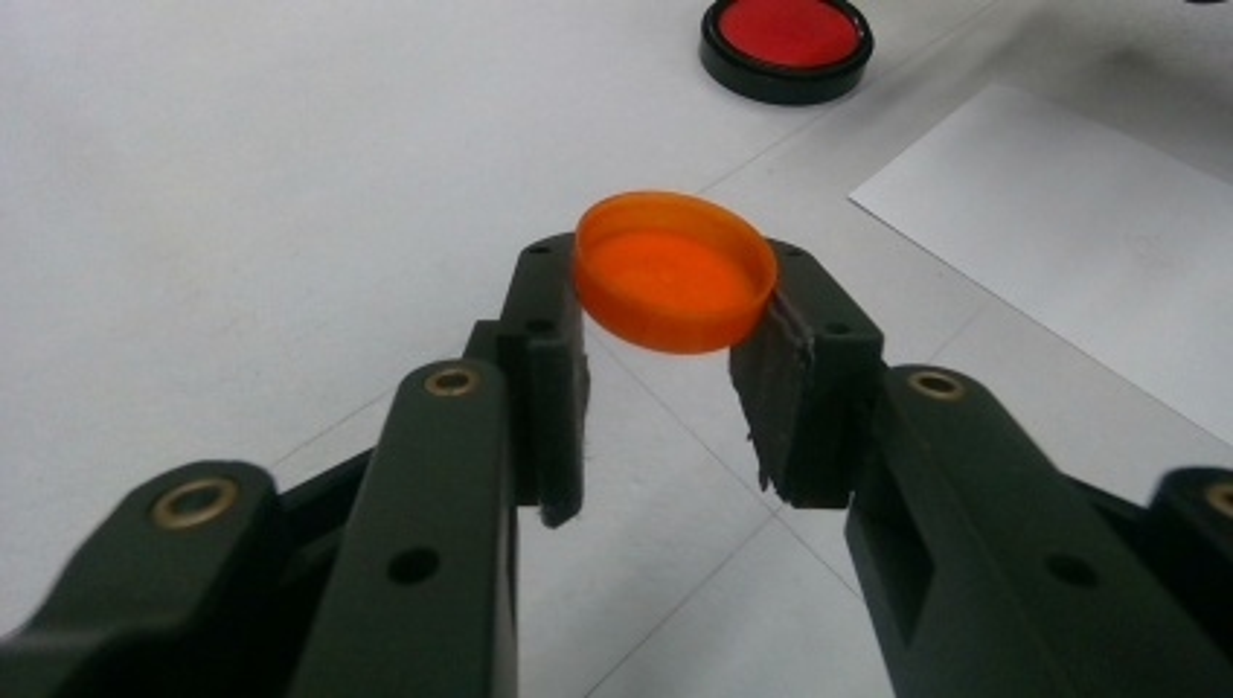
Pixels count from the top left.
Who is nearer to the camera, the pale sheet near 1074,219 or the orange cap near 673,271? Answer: The orange cap is nearer.
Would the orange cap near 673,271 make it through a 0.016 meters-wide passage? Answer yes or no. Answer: no
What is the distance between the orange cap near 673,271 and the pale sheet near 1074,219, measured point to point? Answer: Somewhere around 7.3 inches.
